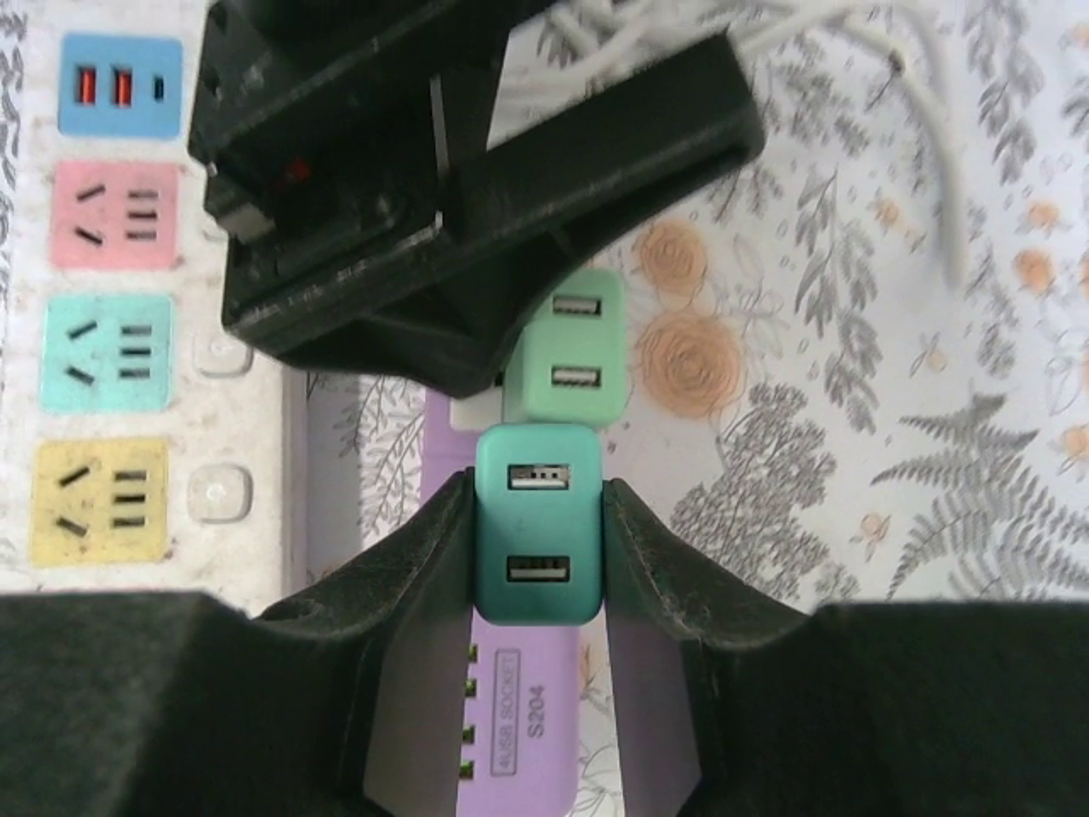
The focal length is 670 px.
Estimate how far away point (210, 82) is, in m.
0.13
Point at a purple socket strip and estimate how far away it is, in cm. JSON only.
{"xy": [523, 710], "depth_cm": 19.0}
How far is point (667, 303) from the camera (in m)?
0.25
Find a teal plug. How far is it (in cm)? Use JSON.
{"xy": [538, 472], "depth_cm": 13.3}
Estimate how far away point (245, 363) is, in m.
0.19
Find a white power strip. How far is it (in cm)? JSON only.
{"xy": [167, 485], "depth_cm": 18.5}
